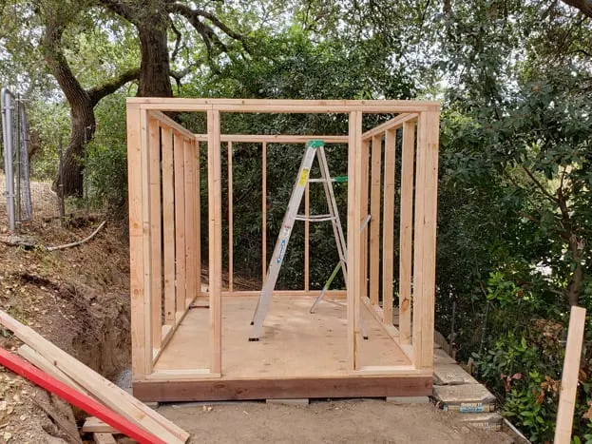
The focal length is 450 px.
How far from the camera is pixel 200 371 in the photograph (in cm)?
337

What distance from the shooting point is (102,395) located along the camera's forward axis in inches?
109

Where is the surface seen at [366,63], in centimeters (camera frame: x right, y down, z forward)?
(95, -216, 614)

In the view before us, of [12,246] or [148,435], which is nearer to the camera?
[148,435]

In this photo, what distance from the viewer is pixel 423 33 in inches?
234

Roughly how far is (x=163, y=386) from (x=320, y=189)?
11.9ft

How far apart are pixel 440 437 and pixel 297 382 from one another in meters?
1.04

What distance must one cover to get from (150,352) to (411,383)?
1977 mm

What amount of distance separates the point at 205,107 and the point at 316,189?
10.6 feet

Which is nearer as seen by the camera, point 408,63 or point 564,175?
point 564,175

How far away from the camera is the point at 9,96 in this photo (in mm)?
4533

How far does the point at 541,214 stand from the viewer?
3.77 metres

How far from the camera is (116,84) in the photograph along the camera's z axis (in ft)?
29.1

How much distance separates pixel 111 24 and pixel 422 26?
15.4 ft

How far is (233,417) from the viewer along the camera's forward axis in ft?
10.4

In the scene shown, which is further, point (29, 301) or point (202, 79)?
point (202, 79)

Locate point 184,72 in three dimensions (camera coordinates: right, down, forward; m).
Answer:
(-2.38, -3.19, 9.57)

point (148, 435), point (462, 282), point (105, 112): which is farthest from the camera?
point (105, 112)

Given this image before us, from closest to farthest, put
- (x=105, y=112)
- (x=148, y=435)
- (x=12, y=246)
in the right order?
(x=148, y=435) < (x=12, y=246) < (x=105, y=112)

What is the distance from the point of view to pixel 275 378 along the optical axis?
3.36m

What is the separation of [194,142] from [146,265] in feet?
8.68

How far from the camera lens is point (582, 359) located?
318 cm

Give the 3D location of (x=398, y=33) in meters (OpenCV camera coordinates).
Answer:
(1.43, -2.62, 6.30)
